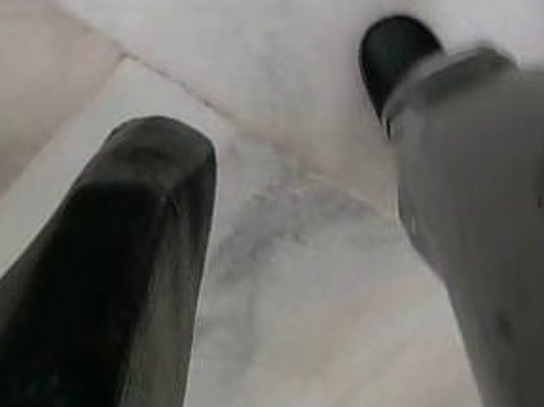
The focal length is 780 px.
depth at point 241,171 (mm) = 634
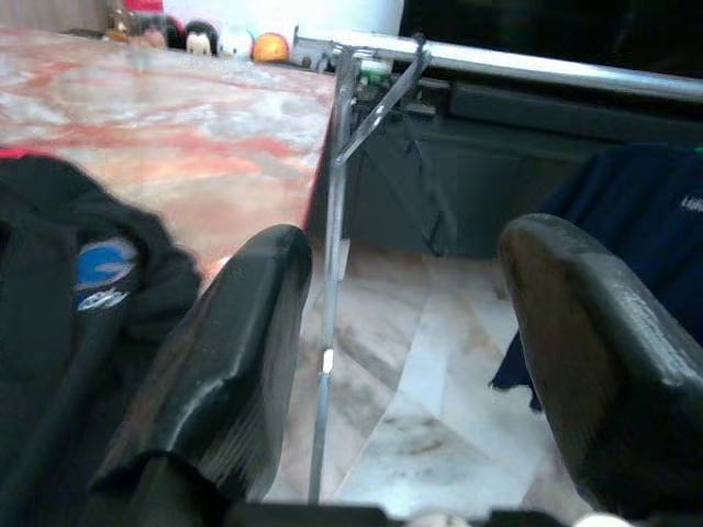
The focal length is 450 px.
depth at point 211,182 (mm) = 357
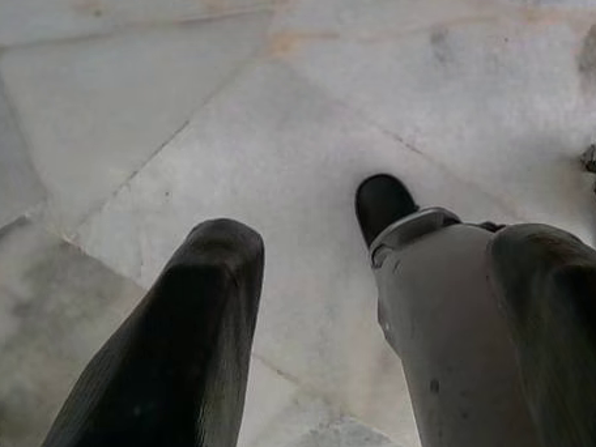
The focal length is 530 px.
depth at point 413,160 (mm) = 608
